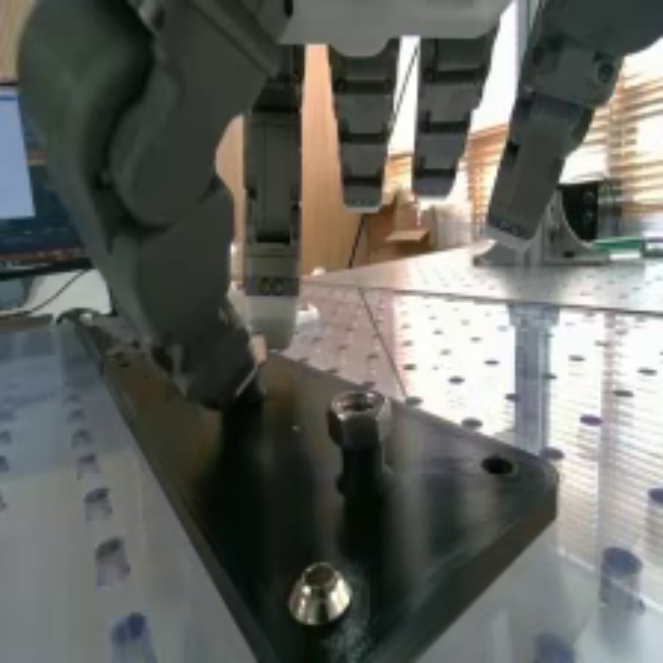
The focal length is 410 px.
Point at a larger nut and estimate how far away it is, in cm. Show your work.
Location: (356, 418)
Edges: (330, 420), (392, 420)
Size in pixels = 392 − 330 = 62 px
Physical size ≈ 1.3 cm
Distance from the camera = focal length × physical size / size in pixels = 410 × 1.3 / 62 = 8.6 cm
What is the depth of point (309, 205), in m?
3.089
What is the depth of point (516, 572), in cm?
7.3
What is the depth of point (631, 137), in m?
2.065
